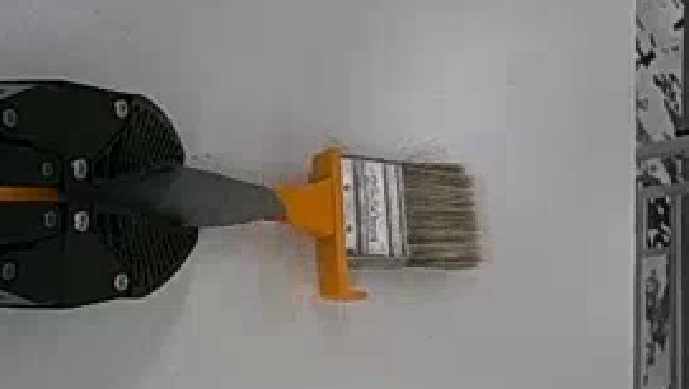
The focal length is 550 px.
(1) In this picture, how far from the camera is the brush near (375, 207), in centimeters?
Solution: 25 centimetres
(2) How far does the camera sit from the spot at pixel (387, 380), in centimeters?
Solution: 26 centimetres
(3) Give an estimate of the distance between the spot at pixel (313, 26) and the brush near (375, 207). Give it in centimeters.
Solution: 9 centimetres
